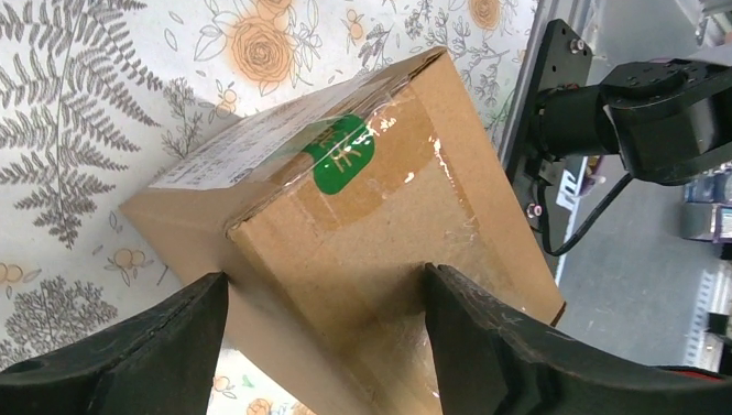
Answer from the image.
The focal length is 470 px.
| point x=111, y=392 camera distance (centimetres) | 6.3 |
| range to point x=325, y=275 (centimetres) | 12.6 |
| camera depth of point x=19, y=99 (centimetres) | 22.7 |
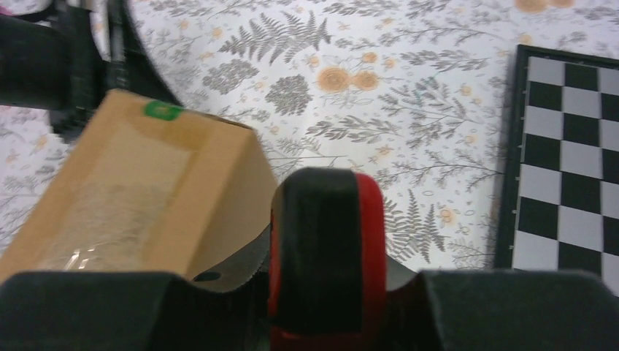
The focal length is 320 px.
| point x=233, y=258 camera distance (centimetres) | 9.2 |
| range to point x=397, y=213 (centimetres) | 33.0 |
| camera depth of point x=425, y=183 (centimetres) | 34.0 |
